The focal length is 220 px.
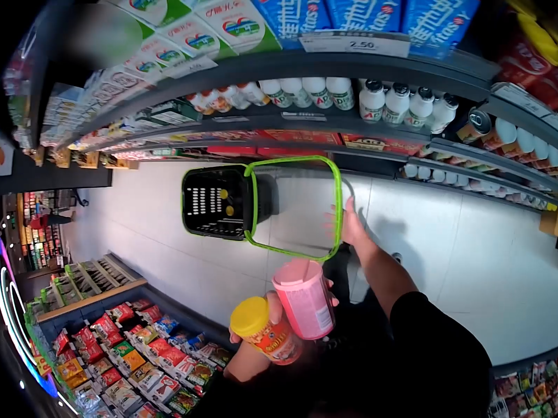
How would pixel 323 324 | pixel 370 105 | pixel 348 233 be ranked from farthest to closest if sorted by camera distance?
pixel 348 233
pixel 370 105
pixel 323 324

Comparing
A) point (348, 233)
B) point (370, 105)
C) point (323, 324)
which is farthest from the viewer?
point (348, 233)

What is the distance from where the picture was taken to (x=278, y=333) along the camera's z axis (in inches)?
10.00

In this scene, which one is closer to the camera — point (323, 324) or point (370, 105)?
point (323, 324)

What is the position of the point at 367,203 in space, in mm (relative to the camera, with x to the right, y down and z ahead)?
(499, -30, 1143)

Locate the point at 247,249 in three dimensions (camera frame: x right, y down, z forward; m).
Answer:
(-0.218, 0.272, 1.443)

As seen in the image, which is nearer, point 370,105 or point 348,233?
point 370,105

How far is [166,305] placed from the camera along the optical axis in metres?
1.77

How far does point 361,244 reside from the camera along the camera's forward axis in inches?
21.44

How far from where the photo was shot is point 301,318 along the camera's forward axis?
24.8 cm

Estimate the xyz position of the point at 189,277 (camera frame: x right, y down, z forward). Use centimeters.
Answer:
(-76.4, 56.6, 163.2)

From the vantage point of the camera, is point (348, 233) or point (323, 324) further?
point (348, 233)

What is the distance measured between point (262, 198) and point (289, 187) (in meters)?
0.19

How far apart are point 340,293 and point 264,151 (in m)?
0.67

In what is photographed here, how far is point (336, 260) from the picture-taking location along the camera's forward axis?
96.7cm

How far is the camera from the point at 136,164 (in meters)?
1.88

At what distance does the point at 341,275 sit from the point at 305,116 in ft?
2.16

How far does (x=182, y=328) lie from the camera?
1.52m

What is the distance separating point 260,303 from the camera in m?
0.27

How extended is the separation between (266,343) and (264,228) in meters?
1.15

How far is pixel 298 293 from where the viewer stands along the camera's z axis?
24.0 centimetres

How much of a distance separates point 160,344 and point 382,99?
1994mm

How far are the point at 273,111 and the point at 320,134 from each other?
176 mm
